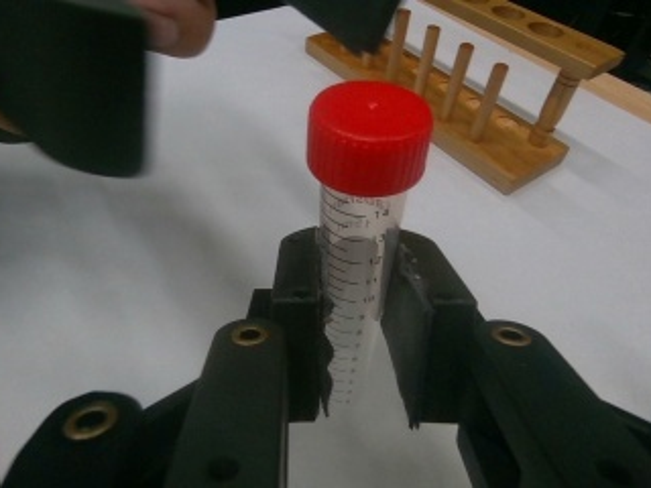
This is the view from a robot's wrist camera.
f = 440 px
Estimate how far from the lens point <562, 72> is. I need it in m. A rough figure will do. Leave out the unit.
0.29

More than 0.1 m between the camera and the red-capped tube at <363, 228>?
No

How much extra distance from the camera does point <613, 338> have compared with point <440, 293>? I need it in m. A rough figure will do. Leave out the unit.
0.16

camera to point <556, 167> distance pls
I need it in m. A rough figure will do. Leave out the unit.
0.33

